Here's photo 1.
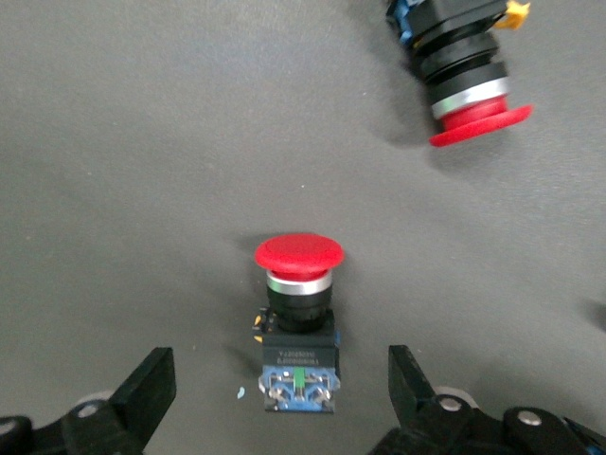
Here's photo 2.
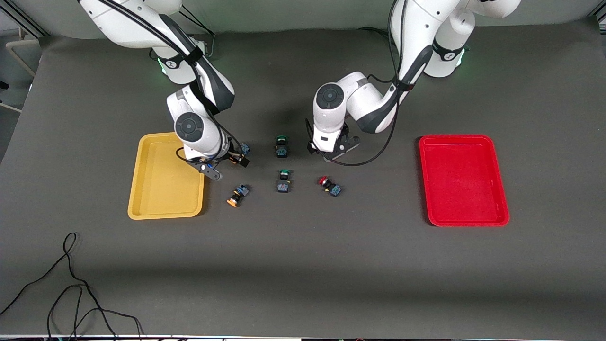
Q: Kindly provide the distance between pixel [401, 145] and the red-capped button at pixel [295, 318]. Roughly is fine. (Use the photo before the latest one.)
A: 9 cm
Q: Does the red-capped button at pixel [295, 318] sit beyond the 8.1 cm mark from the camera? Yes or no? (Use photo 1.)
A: yes
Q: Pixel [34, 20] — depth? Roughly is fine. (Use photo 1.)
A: 17 cm
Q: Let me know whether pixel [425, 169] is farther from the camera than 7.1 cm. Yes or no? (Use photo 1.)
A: yes
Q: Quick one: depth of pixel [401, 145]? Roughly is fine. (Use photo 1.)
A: 17 cm
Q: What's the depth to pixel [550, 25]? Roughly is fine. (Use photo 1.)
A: 15 cm
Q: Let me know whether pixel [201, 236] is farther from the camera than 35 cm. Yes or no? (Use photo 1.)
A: no
